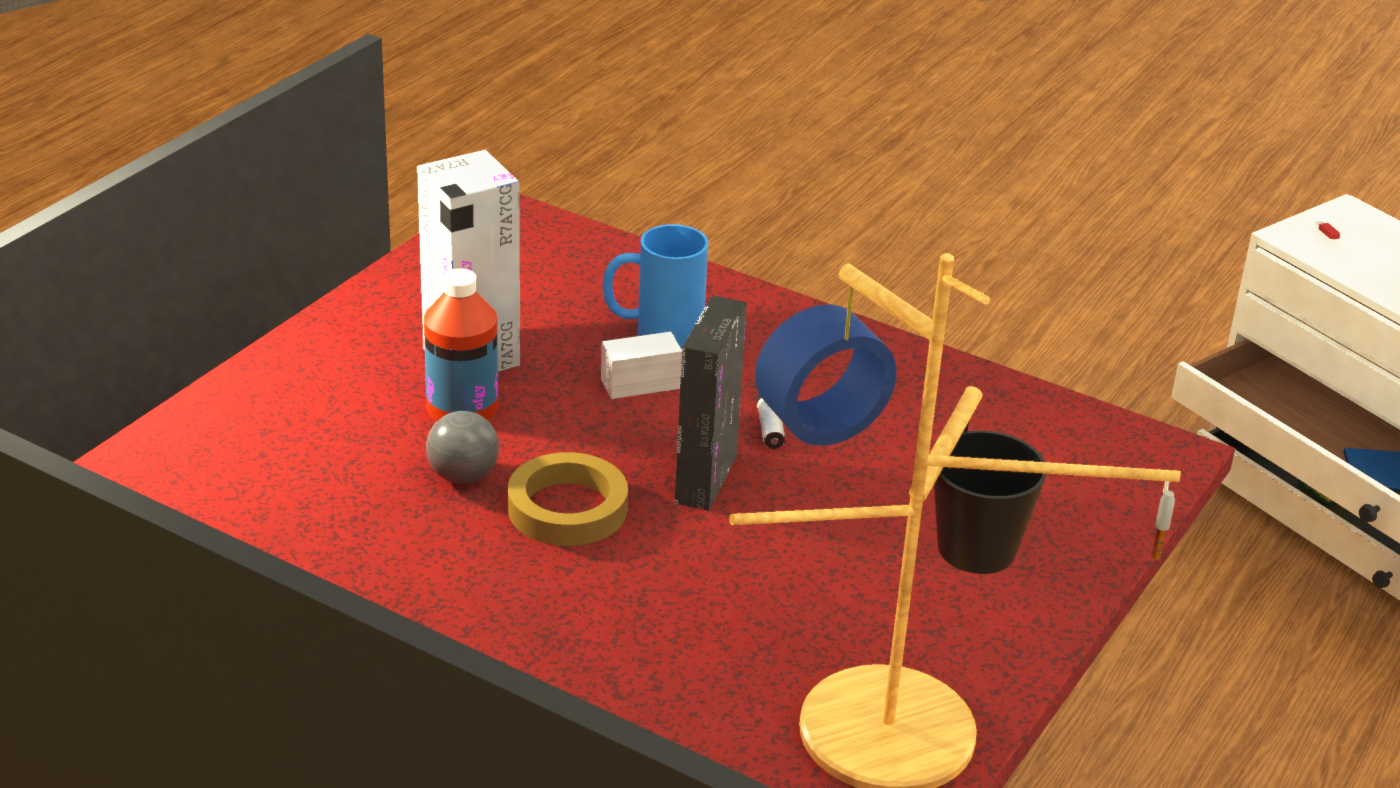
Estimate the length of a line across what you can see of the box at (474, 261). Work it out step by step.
True size ≈ 9.6 cm
Opposite edges: (421, 263), (519, 260)
Size in pixels = √((519 - 421)² + (263 - 260)²) = 98 px
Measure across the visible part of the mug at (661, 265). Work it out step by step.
True size ≈ 11.6 cm
Opposite edges: (639, 335), (675, 225)
Size in pixels = √((675 - 639)² + (335 - 225)²) = 116 px
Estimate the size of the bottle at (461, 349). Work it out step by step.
True size ≈ 13.7 cm
Opposite edges: (461, 269), (461, 410)
Size in pixels = 410 - 269 = 141 px
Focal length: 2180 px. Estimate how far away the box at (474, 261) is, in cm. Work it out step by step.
Depth = focal length · true size / size in pixels = 2180 · 9.6 / 98 = 213.6 cm
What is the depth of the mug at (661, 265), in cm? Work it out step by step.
Depth = focal length · true size / size in pixels = 2180 · 11.6 / 116 = 218.0 cm
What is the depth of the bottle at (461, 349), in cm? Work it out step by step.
Depth = focal length · true size / size in pixels = 2180 · 13.7 / 141 = 211.8 cm
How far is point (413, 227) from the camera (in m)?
4.160
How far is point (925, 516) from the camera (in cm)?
198.4
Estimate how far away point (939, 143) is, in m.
4.540
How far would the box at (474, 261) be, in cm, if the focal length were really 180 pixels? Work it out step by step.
Depth = focal length · true size / size in pixels = 180 · 9.6 / 98 = 17.6 cm
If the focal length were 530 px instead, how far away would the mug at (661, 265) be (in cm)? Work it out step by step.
Depth = focal length · true size / size in pixels = 530 · 11.6 / 116 = 53.0 cm
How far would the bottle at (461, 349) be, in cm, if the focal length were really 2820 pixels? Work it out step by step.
Depth = focal length · true size / size in pixels = 2820 · 13.7 / 141 = 274.0 cm
